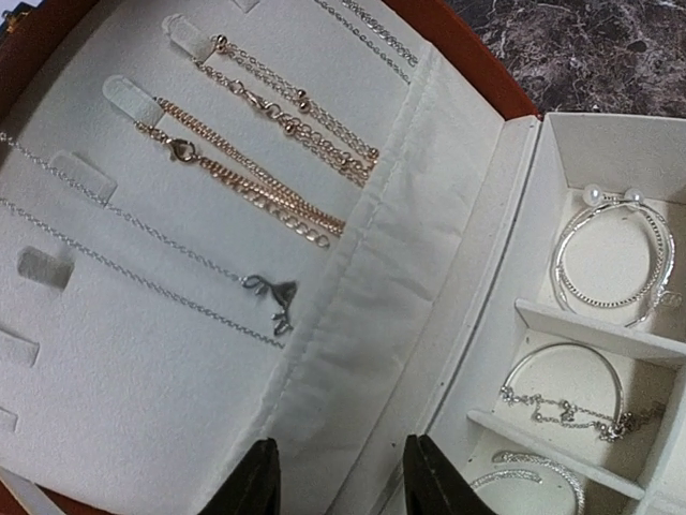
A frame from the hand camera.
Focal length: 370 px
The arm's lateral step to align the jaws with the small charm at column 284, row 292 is 18 millimeters to the left.
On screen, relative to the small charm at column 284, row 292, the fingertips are lower.
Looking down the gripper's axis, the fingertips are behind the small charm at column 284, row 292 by 38 millimeters.
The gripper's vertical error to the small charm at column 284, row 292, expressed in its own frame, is 31 millimeters up.
